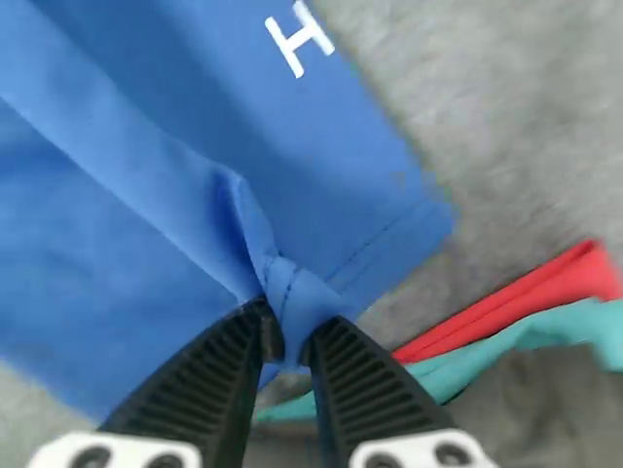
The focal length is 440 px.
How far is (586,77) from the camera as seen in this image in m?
0.182

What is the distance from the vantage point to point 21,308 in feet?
0.534

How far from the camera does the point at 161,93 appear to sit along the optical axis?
0.490 feet

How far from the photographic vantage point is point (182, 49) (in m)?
0.149

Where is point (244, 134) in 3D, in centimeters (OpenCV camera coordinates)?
(-2.8, -3.7, 16.2)

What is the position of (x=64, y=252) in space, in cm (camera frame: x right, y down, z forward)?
(-9.3, 0.6, 16.0)

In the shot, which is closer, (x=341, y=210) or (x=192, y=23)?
(x=192, y=23)

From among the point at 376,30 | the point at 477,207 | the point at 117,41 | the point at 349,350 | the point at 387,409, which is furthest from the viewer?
the point at 477,207

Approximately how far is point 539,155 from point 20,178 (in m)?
0.202

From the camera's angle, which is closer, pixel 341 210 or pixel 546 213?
pixel 341 210

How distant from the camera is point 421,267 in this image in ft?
0.642

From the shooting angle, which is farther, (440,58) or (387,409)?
(440,58)

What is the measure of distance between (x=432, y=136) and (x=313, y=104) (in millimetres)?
51

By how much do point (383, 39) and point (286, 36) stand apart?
36 mm

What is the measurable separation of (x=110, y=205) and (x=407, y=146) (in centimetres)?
11.6

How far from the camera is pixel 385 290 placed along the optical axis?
0.628 ft

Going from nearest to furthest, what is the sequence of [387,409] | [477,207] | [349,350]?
[387,409] → [349,350] → [477,207]

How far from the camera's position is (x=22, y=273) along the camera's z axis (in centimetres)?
16.0

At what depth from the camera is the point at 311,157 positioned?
168mm

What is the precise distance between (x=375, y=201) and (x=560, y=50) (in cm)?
9.6

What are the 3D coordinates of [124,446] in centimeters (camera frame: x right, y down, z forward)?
(-3.2, 3.4, 7.2)

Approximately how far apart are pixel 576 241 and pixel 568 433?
0.285ft

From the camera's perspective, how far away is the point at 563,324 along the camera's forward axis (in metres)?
0.179
